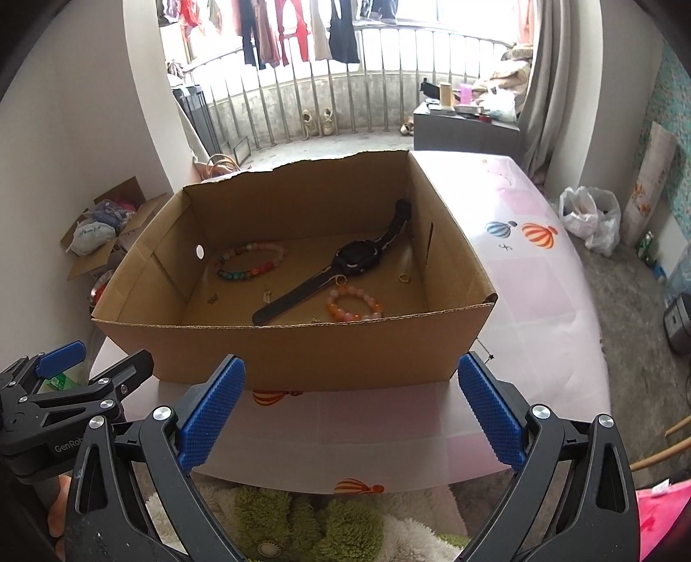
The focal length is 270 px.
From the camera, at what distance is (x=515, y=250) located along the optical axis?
292mm

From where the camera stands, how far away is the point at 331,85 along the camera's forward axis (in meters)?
1.599

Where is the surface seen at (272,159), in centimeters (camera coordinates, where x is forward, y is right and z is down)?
(181.5, -62.2, -94.9)

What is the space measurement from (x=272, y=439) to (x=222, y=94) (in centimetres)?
235.6

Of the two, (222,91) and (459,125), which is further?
(222,91)

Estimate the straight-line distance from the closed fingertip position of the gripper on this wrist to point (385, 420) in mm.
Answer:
84

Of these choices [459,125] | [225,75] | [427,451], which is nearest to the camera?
[427,451]

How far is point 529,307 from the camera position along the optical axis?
238 mm

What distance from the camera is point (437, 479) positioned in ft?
0.469

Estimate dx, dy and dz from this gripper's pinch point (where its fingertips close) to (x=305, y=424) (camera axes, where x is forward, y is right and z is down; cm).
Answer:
(4.9, -3.7, 7.0)

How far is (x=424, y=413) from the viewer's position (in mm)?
178

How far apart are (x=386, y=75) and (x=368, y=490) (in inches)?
86.96

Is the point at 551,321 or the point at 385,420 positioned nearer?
the point at 385,420

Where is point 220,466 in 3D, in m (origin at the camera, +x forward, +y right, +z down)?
(0.155, -0.106, 0.147)

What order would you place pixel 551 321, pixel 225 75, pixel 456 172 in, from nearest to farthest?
pixel 551 321 → pixel 456 172 → pixel 225 75

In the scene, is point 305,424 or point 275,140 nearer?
point 305,424

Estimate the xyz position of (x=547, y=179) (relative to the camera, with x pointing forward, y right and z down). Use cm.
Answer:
(103.1, 101.0, -54.0)

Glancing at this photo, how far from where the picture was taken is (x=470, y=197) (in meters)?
0.369

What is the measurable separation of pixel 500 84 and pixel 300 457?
174.0cm

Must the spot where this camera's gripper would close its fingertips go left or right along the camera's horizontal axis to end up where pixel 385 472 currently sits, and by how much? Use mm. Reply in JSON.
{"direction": "right", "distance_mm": 21}

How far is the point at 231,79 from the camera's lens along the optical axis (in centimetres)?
145.7

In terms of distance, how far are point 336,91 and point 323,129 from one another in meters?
0.343

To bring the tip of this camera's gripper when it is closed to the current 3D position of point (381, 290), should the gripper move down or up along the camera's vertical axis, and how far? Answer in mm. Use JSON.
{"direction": "up", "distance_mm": 30}

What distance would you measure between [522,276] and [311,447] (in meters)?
0.280

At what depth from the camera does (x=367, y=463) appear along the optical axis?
0.514 ft

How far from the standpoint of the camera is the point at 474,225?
327 millimetres
